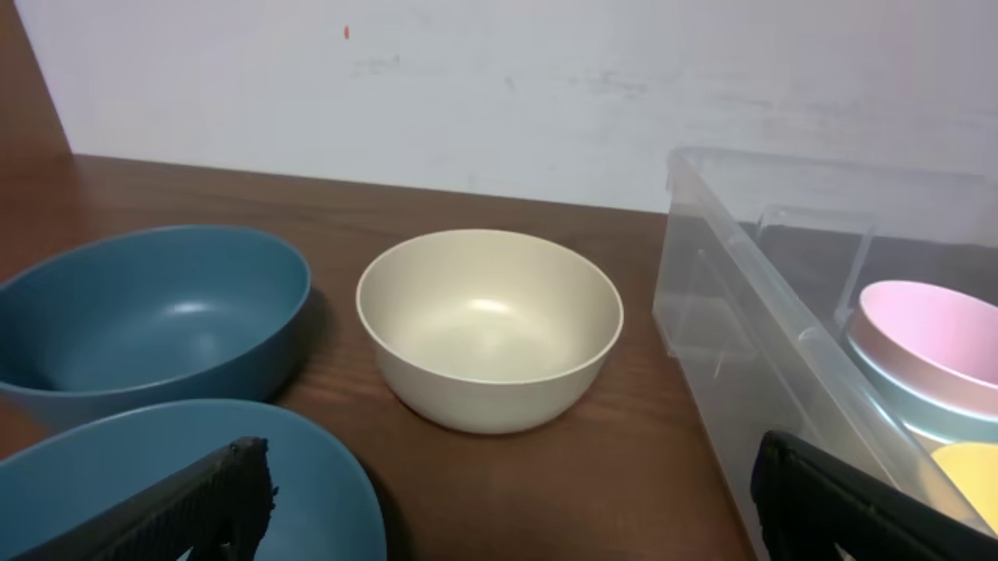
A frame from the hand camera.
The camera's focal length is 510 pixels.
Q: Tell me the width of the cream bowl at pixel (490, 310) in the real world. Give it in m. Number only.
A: 0.156
